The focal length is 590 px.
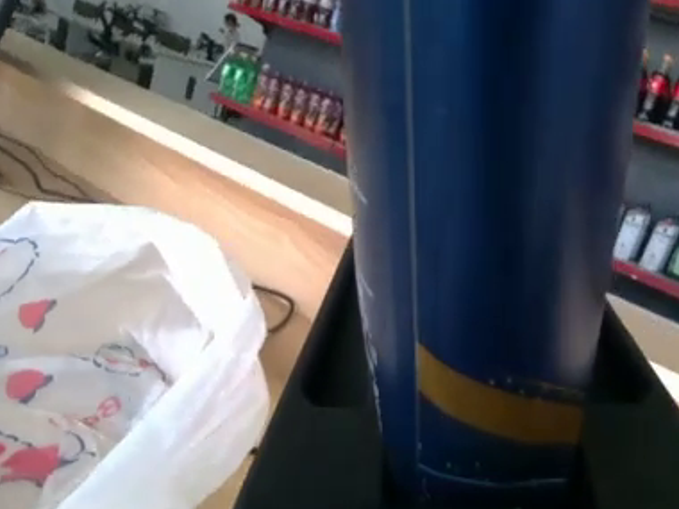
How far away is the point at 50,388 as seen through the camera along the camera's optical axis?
1.603 ft

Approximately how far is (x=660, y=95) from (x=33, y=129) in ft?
5.842

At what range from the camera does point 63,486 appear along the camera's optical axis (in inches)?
16.14

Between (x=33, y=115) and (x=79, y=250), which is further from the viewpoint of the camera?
(x=33, y=115)

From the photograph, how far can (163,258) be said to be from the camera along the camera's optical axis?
0.459 metres

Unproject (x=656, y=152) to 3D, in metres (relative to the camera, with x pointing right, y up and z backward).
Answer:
(1.140, 0.367, -1.971)

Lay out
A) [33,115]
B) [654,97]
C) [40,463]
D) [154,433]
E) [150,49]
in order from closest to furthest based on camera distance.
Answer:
[154,433], [40,463], [33,115], [654,97], [150,49]

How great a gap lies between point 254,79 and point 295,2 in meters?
0.393

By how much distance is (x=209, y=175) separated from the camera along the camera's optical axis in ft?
2.613

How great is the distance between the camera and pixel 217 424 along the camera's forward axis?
0.371 meters

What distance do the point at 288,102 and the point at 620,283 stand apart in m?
1.623

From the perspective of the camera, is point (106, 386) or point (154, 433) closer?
point (154, 433)

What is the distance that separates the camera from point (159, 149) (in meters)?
0.853

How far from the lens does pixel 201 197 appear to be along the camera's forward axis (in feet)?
2.688

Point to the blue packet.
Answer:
(495, 165)

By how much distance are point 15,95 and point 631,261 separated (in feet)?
5.899

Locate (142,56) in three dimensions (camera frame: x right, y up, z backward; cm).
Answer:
(-152.0, 155.1, -476.9)

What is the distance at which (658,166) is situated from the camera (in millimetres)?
1976
